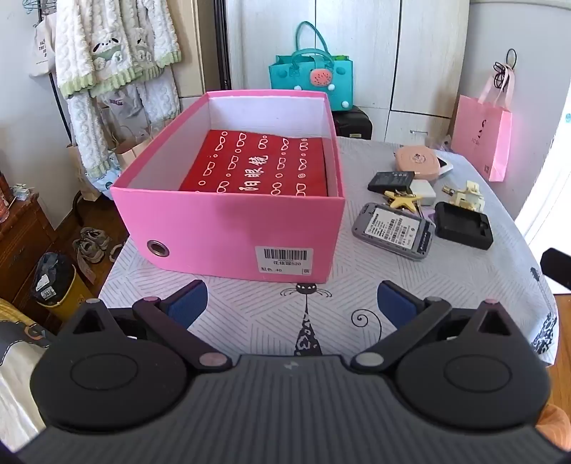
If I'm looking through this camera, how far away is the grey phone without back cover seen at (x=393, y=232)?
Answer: 11.9 in
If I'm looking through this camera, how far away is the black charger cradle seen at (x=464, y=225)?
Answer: 12.2 in
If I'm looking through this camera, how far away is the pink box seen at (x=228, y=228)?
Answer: 8.5 in
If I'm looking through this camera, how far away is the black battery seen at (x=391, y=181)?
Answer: 14.4 in
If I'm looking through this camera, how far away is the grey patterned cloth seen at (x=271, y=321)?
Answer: 9.1 in
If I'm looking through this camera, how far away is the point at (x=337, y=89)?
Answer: 34.8 in
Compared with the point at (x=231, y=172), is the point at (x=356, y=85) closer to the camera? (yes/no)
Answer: No
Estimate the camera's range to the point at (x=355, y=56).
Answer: 37.0 in
